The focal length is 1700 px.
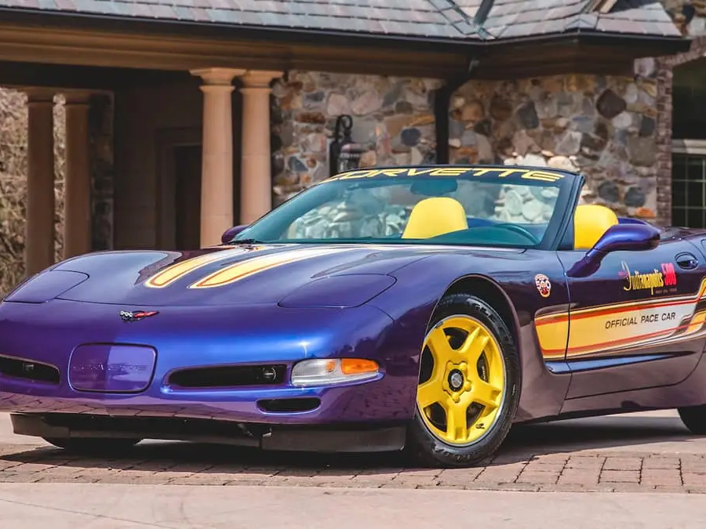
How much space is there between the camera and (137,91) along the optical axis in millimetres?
18120

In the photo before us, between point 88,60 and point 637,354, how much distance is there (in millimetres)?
7810

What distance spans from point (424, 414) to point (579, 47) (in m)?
8.63

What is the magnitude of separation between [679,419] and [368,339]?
4332 mm

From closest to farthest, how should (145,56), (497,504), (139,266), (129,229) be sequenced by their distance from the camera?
(497,504) → (139,266) → (145,56) → (129,229)

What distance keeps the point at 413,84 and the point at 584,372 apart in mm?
8684

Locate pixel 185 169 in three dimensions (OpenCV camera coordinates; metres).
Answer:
(-1.76, -1.00, 17.97)

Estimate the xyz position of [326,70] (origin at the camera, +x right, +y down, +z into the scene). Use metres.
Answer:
(-0.24, -1.76, 15.47)

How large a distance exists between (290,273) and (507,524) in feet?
6.11

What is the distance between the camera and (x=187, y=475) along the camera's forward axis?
21.5ft

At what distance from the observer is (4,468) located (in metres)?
6.80

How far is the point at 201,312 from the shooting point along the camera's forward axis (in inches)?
259

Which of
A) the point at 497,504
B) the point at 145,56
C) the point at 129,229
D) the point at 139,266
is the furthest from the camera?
the point at 129,229

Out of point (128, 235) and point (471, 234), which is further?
point (128, 235)

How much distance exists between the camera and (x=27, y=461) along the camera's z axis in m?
7.02

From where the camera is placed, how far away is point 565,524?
5295mm

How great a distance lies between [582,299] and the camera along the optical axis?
7498mm

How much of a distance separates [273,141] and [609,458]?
872cm

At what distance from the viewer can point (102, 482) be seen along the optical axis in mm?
6265

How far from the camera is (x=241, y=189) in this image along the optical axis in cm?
1548

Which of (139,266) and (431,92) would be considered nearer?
(139,266)

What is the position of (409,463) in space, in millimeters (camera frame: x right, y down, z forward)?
(226, 793, 6778)
